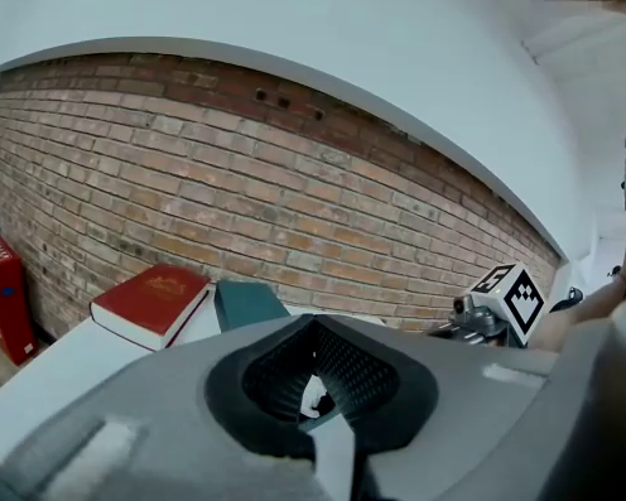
Which is nearer to the camera, would you say: the surface at <372, 149> or the surface at <194, 306>? Answer: the surface at <194, 306>
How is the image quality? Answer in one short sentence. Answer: The image is evenly lit but somewhat soft, with strong fisheye distortion.
Which of the surface at <206, 144> and the book @ <148, 293> is at the front, depth-wise? Answer: the book @ <148, 293>
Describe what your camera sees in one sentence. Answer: A wide-angle view past a grey gripper with black textured fingers shows a red book and a dark green book-like object on a white surface in front of a brick wall, with a cube bearing black-and-white markers on the right.
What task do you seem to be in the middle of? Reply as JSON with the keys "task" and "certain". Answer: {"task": "possibly handling or arranging books on a white surface", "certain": false}
